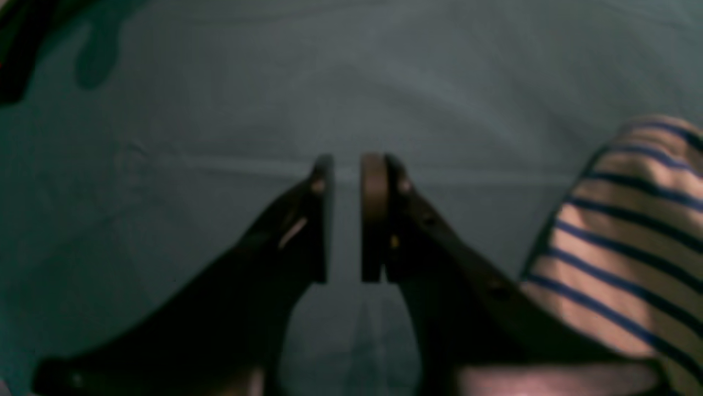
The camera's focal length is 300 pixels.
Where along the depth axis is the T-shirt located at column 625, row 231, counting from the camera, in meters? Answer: ~0.148 meters
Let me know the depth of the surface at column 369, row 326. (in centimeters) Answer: ~18.4 centimeters
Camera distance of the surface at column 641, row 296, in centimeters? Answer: ~14.0 centimeters
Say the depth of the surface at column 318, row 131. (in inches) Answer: ~8.1 inches
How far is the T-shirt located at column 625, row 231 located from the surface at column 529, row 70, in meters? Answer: ~0.114 meters
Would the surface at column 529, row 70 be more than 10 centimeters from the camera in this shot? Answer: Yes
